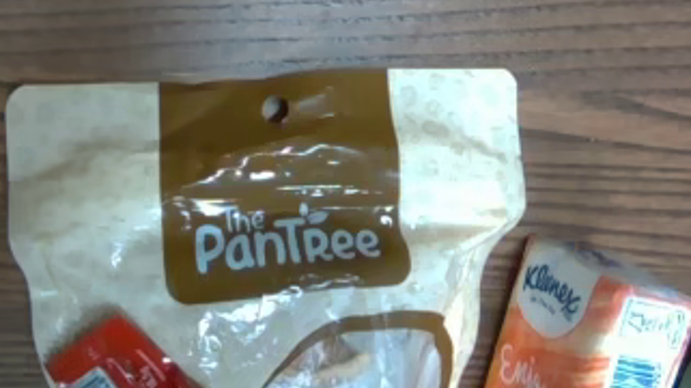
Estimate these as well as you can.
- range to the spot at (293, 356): 20 cm
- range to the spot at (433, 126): 22 cm
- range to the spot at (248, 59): 21 cm
